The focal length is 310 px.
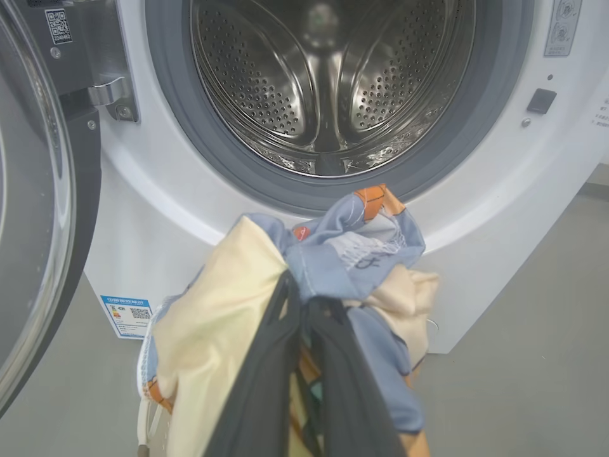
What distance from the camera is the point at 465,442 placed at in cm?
47.8

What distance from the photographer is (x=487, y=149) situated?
0.328 meters

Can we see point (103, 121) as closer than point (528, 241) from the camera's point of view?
Yes

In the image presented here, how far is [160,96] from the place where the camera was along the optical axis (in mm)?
284

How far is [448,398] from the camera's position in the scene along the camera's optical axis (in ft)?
1.731

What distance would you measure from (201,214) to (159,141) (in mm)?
95

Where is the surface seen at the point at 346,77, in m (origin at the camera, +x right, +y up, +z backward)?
(0.077, 0.280, -0.573)

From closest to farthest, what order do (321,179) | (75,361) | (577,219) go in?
(321,179), (75,361), (577,219)

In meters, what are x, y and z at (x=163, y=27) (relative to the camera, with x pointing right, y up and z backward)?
(-0.113, 0.161, -0.247)

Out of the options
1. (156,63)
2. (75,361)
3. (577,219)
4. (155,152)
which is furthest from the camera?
(577,219)

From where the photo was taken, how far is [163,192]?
34.6 cm

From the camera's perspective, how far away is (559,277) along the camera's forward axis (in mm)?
802

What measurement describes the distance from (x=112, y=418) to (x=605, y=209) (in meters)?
1.609

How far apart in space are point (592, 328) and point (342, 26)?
0.838 meters

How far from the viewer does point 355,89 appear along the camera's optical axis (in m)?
0.582

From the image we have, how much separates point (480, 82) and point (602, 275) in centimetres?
89.9

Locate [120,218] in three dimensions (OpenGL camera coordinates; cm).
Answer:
(-20.5, 1.1, -35.3)

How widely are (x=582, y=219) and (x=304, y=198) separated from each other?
119.1 cm

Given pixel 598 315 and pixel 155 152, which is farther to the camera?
pixel 598 315

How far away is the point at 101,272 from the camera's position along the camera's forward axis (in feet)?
1.346

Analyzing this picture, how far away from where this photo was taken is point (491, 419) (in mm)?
506

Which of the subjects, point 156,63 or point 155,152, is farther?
point 155,152

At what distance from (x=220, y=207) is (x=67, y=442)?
0.383m
